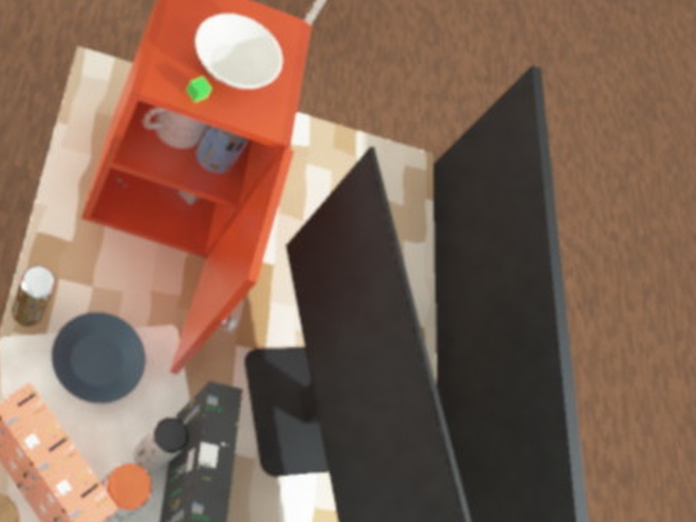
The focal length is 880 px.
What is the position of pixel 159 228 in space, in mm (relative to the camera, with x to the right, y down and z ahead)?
(-340, -58, 1562)

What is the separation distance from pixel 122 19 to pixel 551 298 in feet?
5.920

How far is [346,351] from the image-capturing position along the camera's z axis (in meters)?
1.379

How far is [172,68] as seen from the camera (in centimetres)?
124.8

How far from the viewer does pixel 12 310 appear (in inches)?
54.25

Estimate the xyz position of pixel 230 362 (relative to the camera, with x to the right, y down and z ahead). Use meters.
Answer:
(-0.205, 0.177, 1.531)

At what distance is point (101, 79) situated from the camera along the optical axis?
1.661m

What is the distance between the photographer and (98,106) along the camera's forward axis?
163.2 cm

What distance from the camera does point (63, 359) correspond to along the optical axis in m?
1.388

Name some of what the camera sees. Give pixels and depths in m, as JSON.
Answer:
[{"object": "box", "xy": [48, 467], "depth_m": 1.166}, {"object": "can", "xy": [160, 443], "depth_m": 1.279}]

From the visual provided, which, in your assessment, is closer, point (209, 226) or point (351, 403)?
point (351, 403)

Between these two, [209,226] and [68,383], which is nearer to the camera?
[68,383]

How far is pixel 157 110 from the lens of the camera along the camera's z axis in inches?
52.93

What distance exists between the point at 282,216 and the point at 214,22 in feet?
1.673

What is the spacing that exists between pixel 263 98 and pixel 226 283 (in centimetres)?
28.2

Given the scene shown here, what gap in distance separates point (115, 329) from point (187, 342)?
0.454 feet

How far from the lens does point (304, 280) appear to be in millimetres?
1512

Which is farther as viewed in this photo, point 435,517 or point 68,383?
point 68,383
